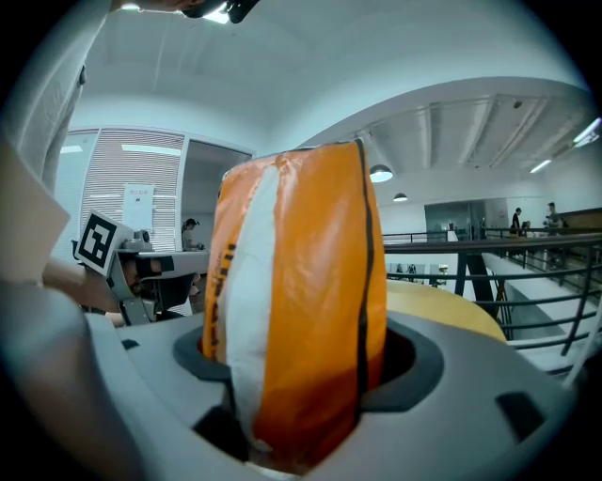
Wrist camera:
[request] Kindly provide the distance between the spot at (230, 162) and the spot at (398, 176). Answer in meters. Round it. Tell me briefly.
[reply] Between the spot at (230, 162) and the spot at (398, 176), the distance is 5.32 meters.
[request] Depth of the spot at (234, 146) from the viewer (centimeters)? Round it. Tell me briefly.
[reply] From where the picture was taken, the spot at (234, 146) is about 156 centimeters away.
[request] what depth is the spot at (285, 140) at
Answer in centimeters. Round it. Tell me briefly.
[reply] From the lens, the spot at (285, 140) is about 159 centimeters away.
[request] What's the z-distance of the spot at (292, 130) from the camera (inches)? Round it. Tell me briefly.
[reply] Along the camera's viewing axis, the spot at (292, 130) is 59 inches out.
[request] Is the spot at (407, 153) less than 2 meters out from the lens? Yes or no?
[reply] no
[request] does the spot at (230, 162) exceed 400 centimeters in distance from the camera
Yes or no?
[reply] no
